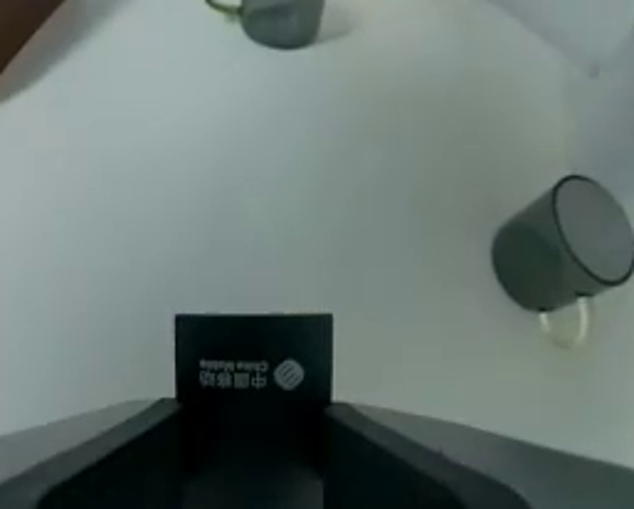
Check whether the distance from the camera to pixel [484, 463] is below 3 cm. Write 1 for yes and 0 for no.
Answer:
0
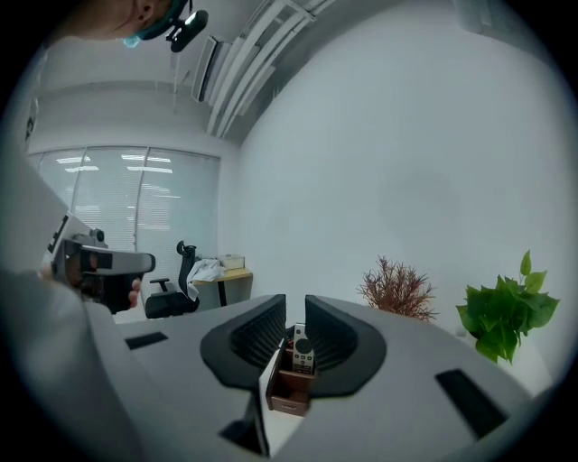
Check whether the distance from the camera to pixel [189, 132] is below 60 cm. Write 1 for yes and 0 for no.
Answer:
0
